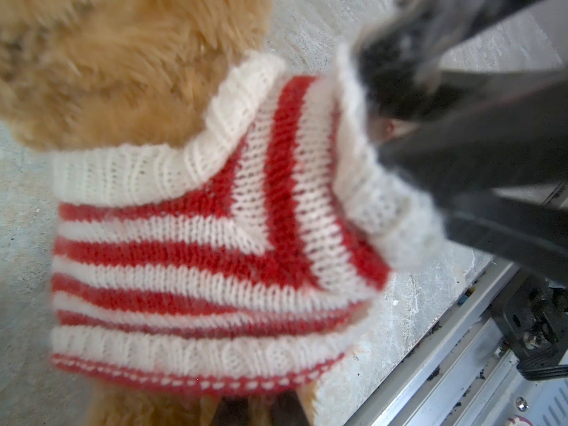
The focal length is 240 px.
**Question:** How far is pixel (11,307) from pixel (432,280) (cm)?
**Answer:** 30.4 cm

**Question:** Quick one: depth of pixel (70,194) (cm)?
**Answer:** 6.5 cm

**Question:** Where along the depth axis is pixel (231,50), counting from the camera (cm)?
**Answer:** 6.9 cm

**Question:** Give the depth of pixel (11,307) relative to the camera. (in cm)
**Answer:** 11.2 cm

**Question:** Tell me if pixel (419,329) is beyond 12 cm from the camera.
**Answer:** Yes

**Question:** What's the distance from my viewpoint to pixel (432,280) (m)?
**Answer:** 0.226 m

